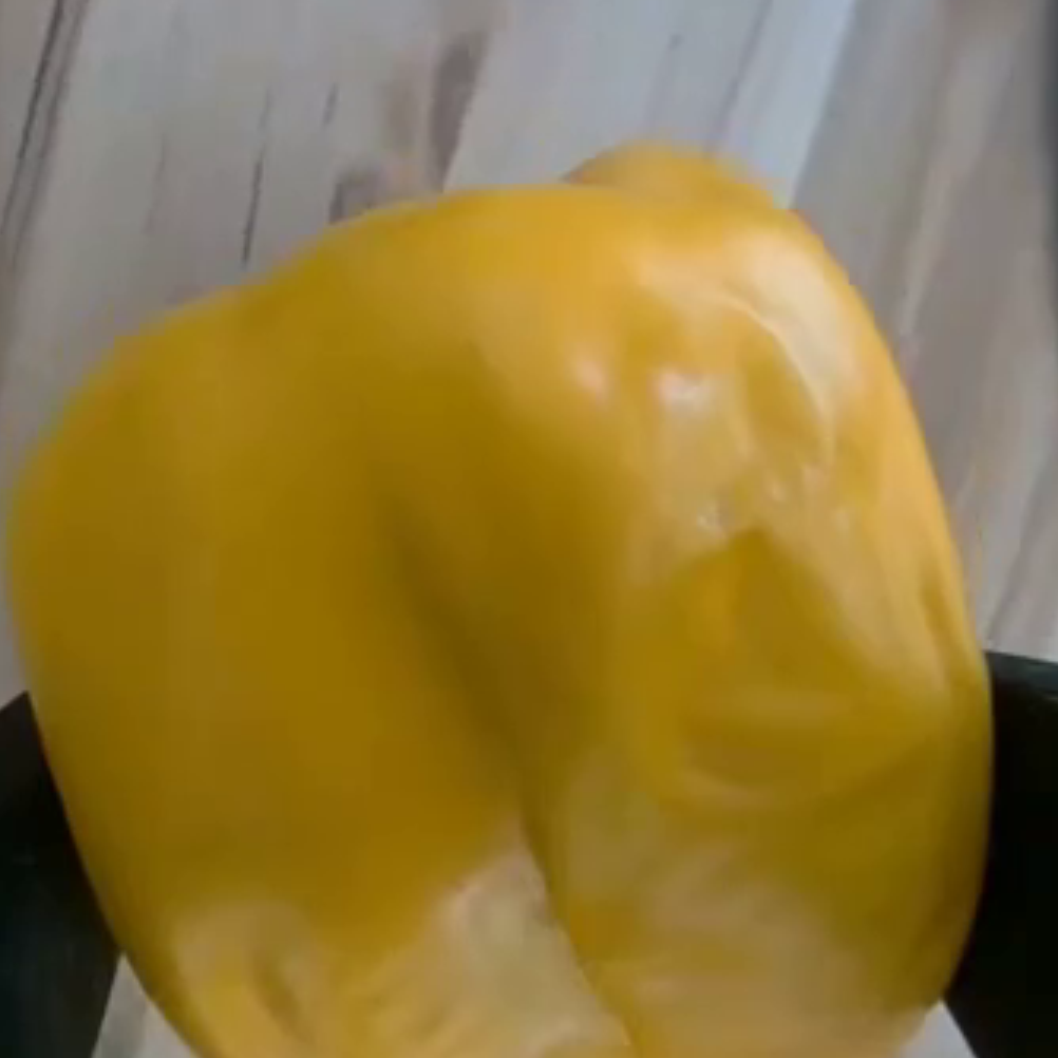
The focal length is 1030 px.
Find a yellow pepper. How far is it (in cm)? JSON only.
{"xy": [511, 628], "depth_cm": 6.3}
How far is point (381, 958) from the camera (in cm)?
6.9
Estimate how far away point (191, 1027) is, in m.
0.073
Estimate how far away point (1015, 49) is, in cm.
13.8
